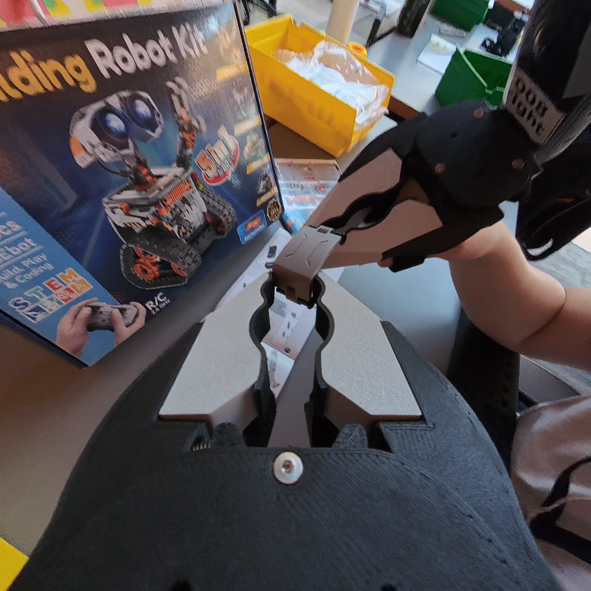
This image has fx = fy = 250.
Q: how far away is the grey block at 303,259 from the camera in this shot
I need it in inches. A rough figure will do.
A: About 5 inches from the camera.
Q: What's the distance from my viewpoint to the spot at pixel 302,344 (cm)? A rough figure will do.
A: Its depth is about 33 centimetres.
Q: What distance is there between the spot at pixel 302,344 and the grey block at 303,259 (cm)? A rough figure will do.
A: About 22 centimetres, straight-line.
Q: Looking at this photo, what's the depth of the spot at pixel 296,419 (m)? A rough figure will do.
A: 0.29 metres or so.
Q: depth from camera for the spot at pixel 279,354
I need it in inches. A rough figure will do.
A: Maybe 12 inches.
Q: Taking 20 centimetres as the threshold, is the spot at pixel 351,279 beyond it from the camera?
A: yep
